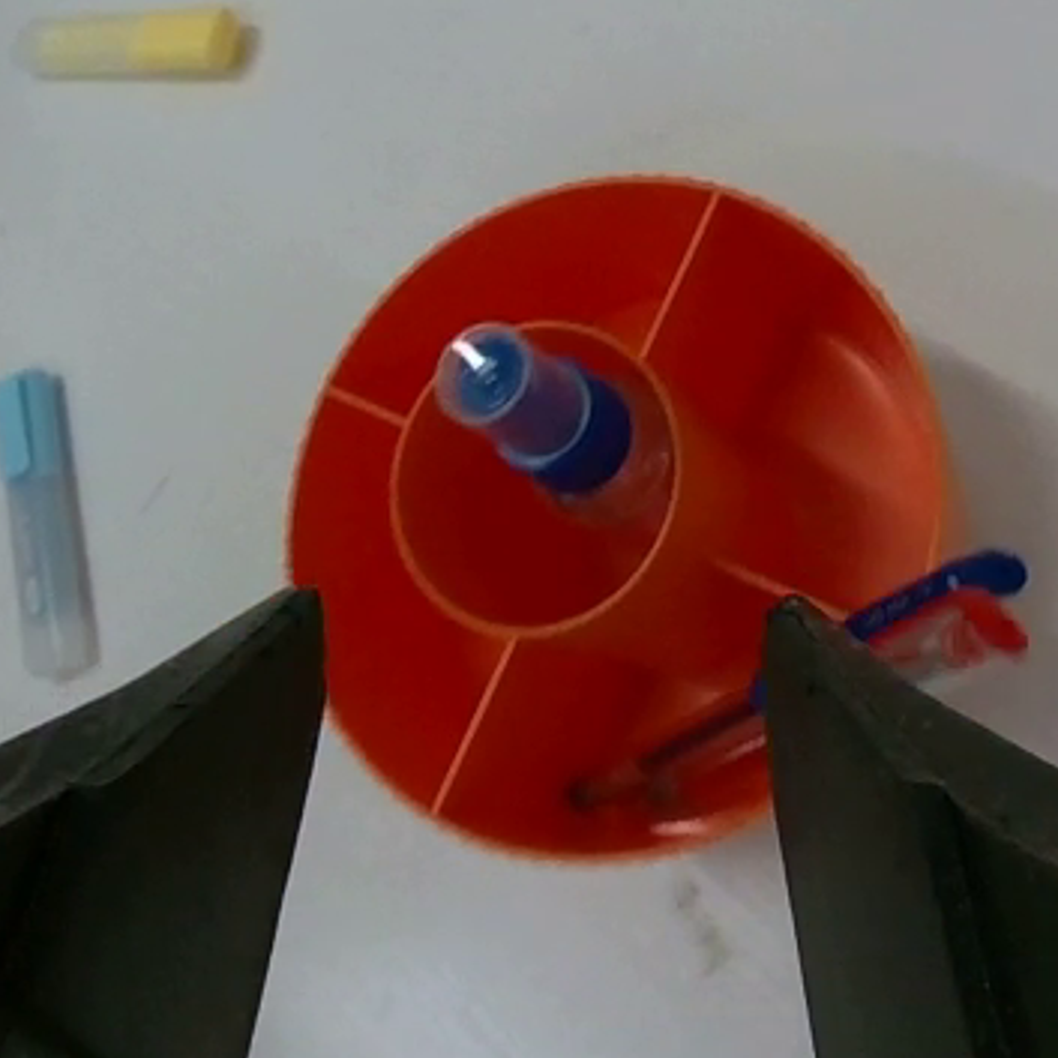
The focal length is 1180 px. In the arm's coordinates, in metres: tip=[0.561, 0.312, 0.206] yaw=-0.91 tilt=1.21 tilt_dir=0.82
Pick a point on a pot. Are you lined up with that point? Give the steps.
Pot: at (813, 403)
Where the gripper would land if lowered straight down: (822, 738)
Error right in the picture ≈ 0.009 m
Error up in the picture ≈ 0.082 m
Picture right, in the arm's axes = (cos(yaw), sin(yaw)) = (cos(-0.91), sin(-0.91)) = (0.614, -0.790)
Picture up, in the arm's axes = (-sin(yaw), cos(yaw)) = (0.790, 0.614)
Move = error right · picture right + error up · picture up = 0.009 · (0.614, -0.790) + 0.082 · (0.790, 0.614) = (0.070, 0.043) m
New position = tip + move = (0.561, 0.312) + (0.070, 0.043) = (0.631, 0.355) m
Distance to move = √(0.070² + 0.043²) = 0.082 m
Lined up (within 0.02 m)? 0.082 ≥ 0.02, so no
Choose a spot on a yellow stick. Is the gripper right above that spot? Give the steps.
Yellow stick: at (139, 43)
Where the gripper would land if lowered straight down: (822, 738)
Error right in the picture ≈ -0.244 m
Error up in the picture ≈ 0.267 m
Picture right, in the arm's axes = (cos(yaw), sin(yaw)) = (cos(-0.91), sin(-0.91)) = (0.614, -0.790)
Picture up, in the arm's axes = (-sin(yaw), cos(yaw)) = (0.790, 0.614)
Move = error right · picture right + error up · picture up = -0.244 · (0.614, -0.790) + 0.267 · (0.790, 0.614) = (0.061, 0.357) m
New position = tip + move = (0.561, 0.312) + (0.061, 0.357) = (0.622, 0.669) m
Distance to move = √(0.061² + 0.357²) = 0.362 m
Lined up (within 0.02 m)? 0.362 ≥ 0.02, so no
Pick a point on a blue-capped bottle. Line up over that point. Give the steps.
Blue-capped bottle: at (537, 409)
Where the gripper would land if lowered straight down: (822, 738)
Error right in the picture ≈ -0.014 m
Error up in the picture ≈ 0.042 m
Picture right, in the arm's axes = (cos(yaw), sin(yaw)) = (cos(-0.91), sin(-0.91)) = (0.614, -0.790)
Picture up, in the arm's axes = (-sin(yaw), cos(yaw)) = (0.790, 0.614)
Move = error right · picture right + error up · picture up = -0.014 · (0.614, -0.790) + 0.042 · (0.790, 0.614) = (0.025, 0.037) m
New position = tip + move = (0.561, 0.312) + (0.025, 0.037) = (0.586, 0.349) m
Distance to move = √(0.025² + 0.037²) = 0.045 m
Lined up before moving (within 0.02 m)? 0.045 ≥ 0.02, so no
